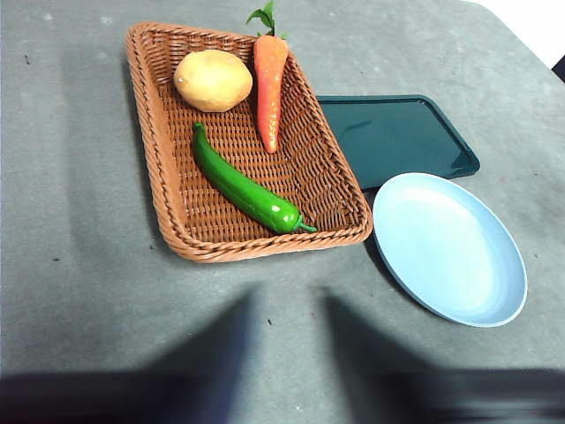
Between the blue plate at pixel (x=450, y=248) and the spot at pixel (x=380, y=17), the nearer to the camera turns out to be the blue plate at pixel (x=450, y=248).
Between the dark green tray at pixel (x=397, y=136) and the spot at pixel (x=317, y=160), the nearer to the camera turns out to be the spot at pixel (x=317, y=160).
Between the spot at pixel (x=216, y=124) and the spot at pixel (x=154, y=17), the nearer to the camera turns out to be the spot at pixel (x=216, y=124).
